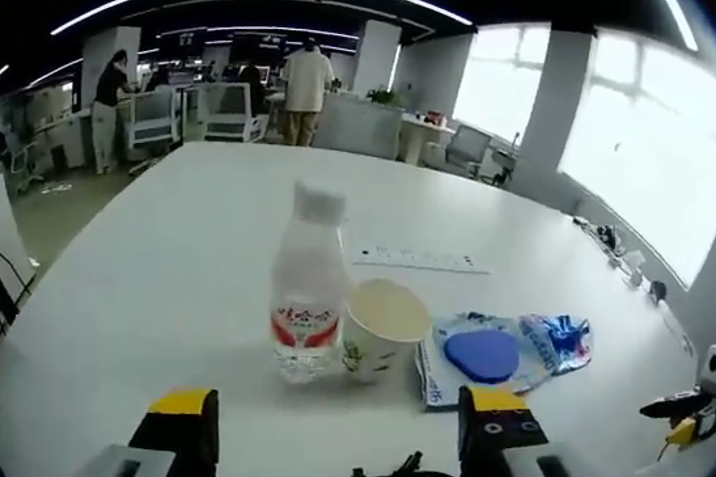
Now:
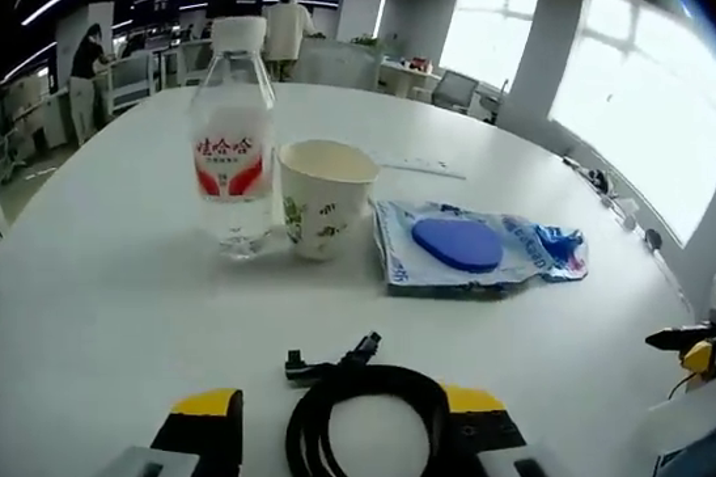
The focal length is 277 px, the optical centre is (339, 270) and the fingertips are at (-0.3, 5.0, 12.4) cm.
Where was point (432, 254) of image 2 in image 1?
[461, 370]
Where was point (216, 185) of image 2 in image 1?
[293, 339]
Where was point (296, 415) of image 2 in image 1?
out of view
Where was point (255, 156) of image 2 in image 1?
[333, 321]
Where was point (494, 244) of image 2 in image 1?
[511, 351]
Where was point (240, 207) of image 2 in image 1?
[310, 351]
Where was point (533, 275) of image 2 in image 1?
[543, 378]
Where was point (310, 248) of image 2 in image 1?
[364, 375]
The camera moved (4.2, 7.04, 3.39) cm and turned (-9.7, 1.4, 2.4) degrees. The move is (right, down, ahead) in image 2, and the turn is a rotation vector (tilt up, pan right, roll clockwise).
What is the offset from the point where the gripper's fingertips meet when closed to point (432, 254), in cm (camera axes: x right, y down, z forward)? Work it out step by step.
Match in image 1: (461, 370)
Lens distortion: too large to triangulate
Estimated depth: about 24.6 cm
Right of the camera: about 8.6 cm
Down from the camera: about -1.4 cm
Offset = (right, down, depth) - fingertips = (8.6, -1.4, 24.6) - (-0.3, 5.0, 12.4) = (8.9, -6.4, 12.2) cm
Is that point where the fingertips would close? no
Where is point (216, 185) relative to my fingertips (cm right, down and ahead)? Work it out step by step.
Match in image 1: (293, 339)
Lens distortion: too large to triangulate
Estimated depth: about 15.6 cm
Right of the camera: about -7.7 cm
Down from the camera: about -5.3 cm
Offset = (right, down, depth) - fingertips = (-7.7, -5.3, 15.6) - (-0.3, 5.0, 12.4) = (-7.4, -10.3, 3.2) cm
Is that point where the fingertips would close? no
